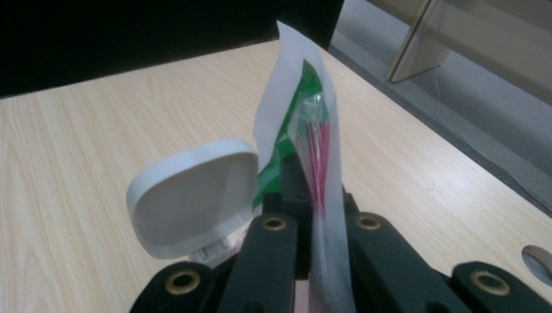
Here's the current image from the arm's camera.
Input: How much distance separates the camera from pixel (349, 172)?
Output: Estimated at 380 millimetres.
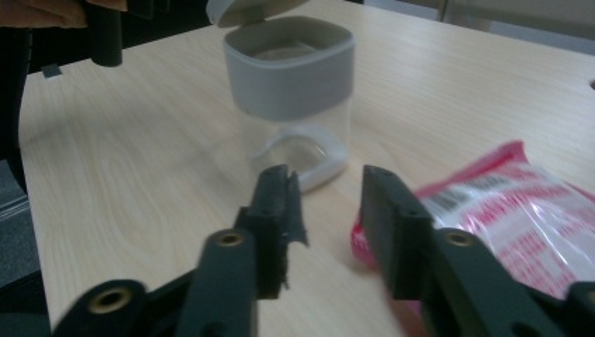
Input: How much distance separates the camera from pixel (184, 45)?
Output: Estimated at 491 millimetres.
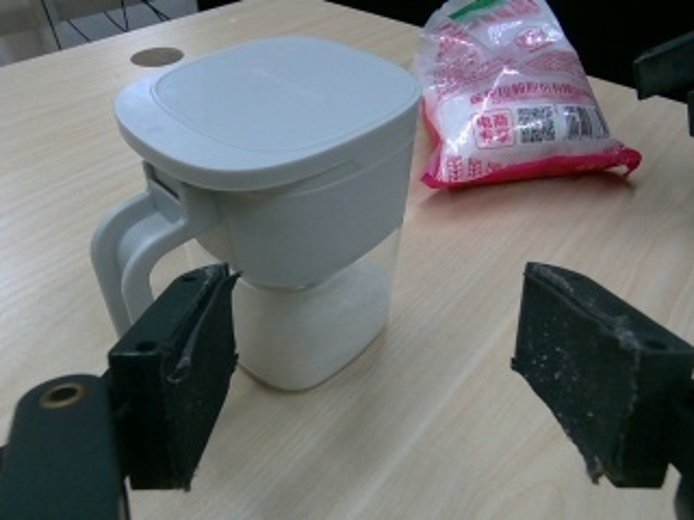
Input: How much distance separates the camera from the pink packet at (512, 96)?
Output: Estimated at 286 millimetres.
